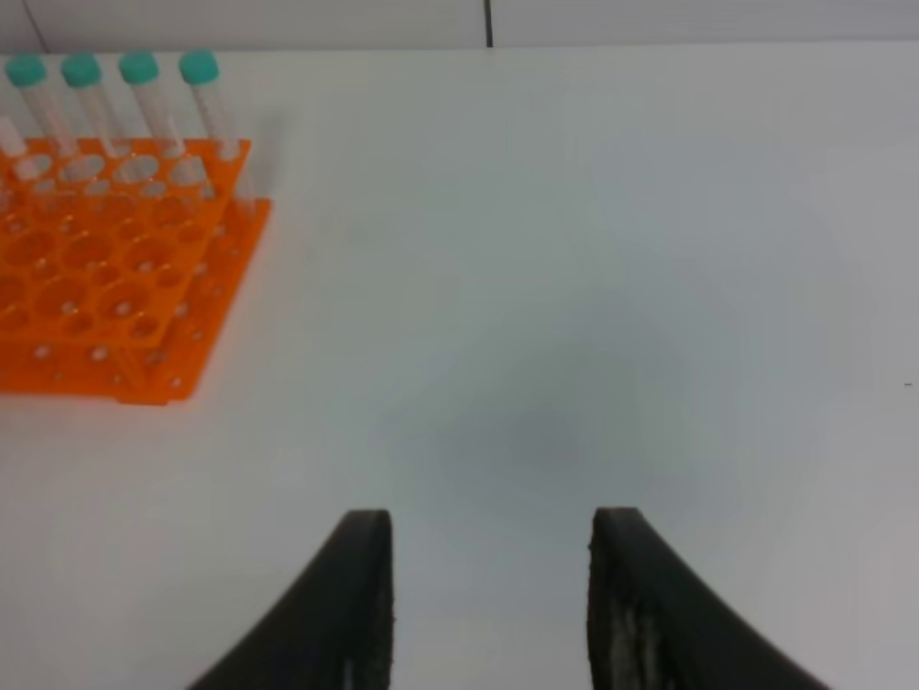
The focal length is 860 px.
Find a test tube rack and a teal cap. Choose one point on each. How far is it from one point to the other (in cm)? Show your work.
Test tube rack: at (122, 273), depth ~ 45.3 cm
Teal cap: at (198, 68), depth ~ 47.2 cm
Difference across the image ~ 11.8 cm
Depth difference = 47.2 - 45.3 = 1.9 cm
Straight-line distance = sqrt(difference across the image**2 + depth difference**2) = sqrt(11.8**2 + 1.9**2) = 12.0 cm
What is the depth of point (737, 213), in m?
0.518
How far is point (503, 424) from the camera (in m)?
0.432
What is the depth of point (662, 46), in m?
0.645
